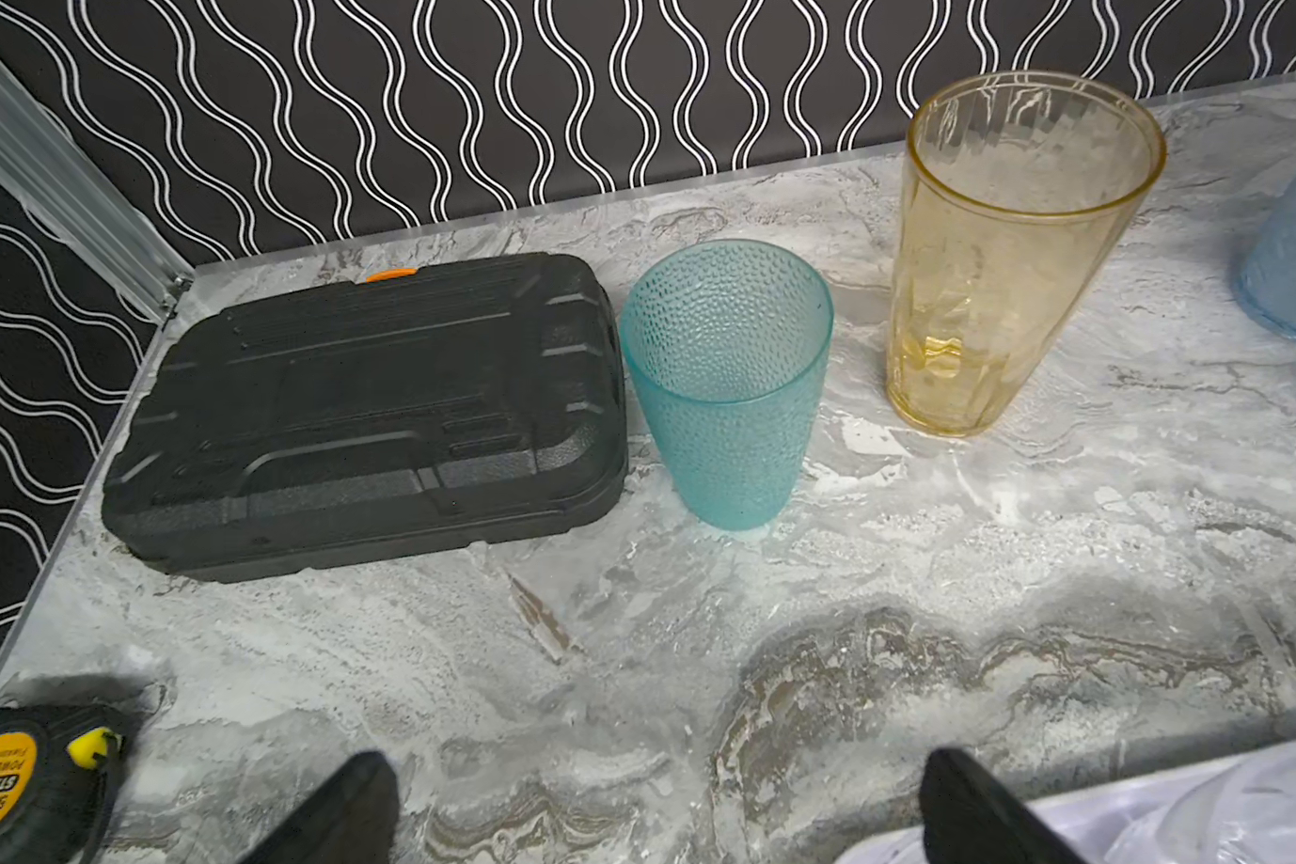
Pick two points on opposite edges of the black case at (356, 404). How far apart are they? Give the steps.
Real size: about 14.8 cm
Edge pixels: (338, 283), (379, 559)
Size in the image = sqrt((379 - 338)^2 + (559 - 283)^2) = 279 px
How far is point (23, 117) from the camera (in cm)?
42.1
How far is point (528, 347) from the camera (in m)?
0.306
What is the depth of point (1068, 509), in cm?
29.3
